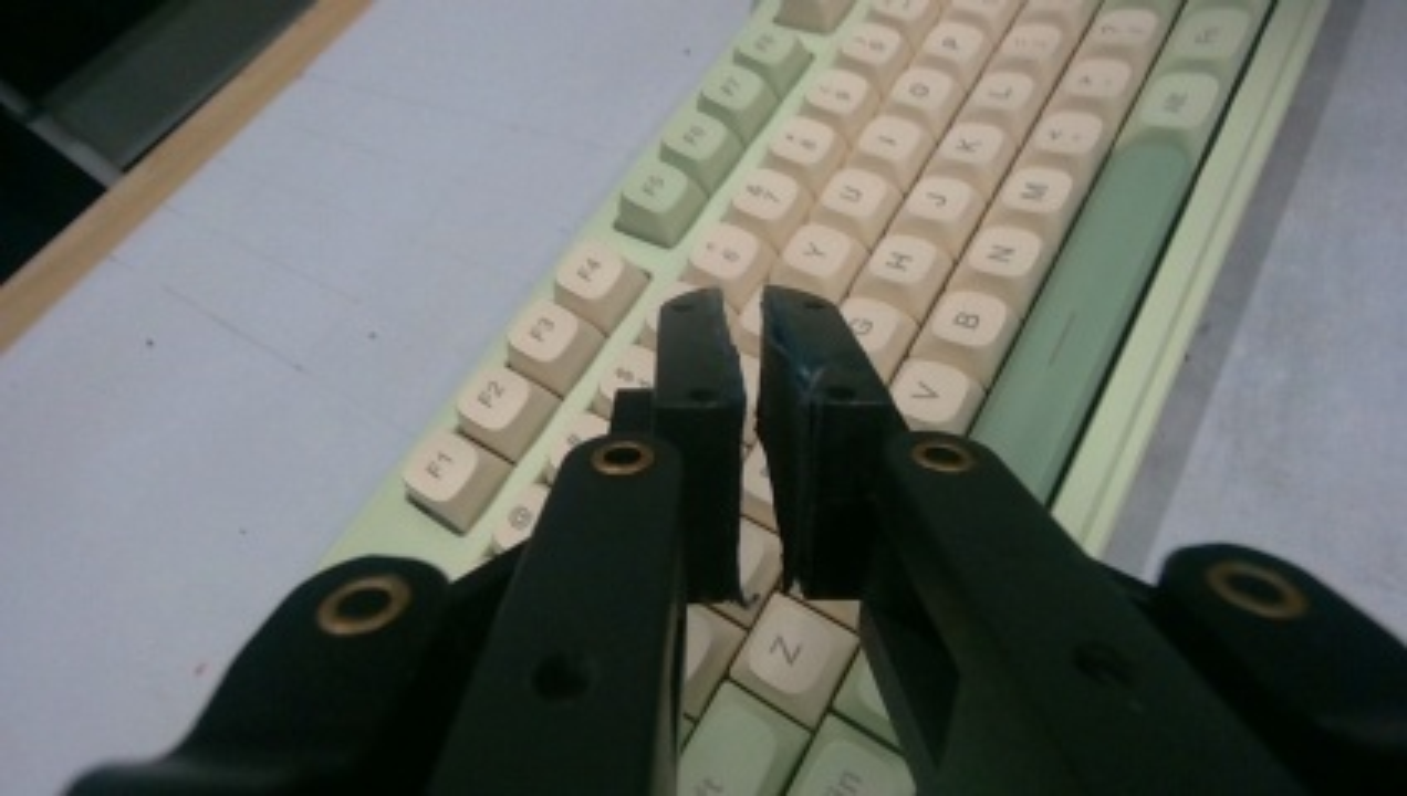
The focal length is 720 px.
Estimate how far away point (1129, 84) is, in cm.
16.9
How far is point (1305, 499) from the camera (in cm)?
14.2
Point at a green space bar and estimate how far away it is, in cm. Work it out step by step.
Position in the image: (1036, 406)
Edges: (1044, 290), (1125, 328)
Span in the image = √((1125 - 1044)² + (328 - 290)²) = 89 px
Physical span ≈ 1.7 cm
Distance = focal length · physical span / span in the image = 720 · 1.7 / 89 = 13.8 cm
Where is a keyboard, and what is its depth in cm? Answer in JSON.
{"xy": [970, 164], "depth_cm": 16.8}
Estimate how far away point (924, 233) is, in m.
0.164
